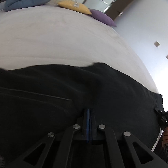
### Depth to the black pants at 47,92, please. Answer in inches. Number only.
4.5

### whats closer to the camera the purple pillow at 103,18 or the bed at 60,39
bed

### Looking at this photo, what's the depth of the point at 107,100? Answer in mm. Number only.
153

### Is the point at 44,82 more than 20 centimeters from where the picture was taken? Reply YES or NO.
NO.

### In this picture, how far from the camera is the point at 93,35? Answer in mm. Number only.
354

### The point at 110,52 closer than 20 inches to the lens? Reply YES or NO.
YES.

